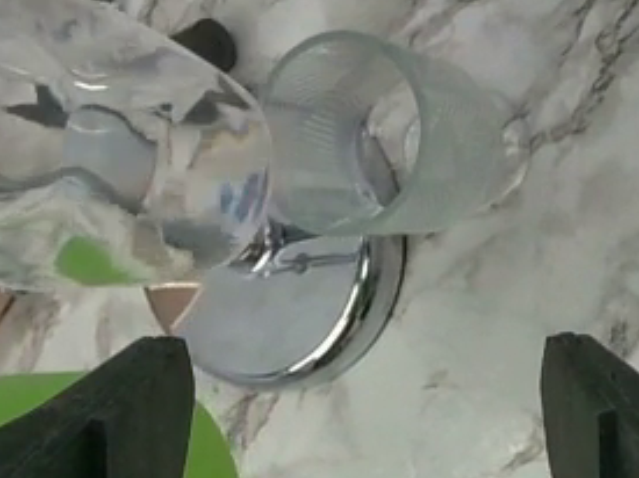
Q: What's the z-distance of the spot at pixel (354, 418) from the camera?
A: 43.3 cm
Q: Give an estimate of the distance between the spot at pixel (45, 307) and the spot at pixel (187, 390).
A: 41.6 cm
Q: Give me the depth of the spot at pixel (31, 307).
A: 54.7 cm
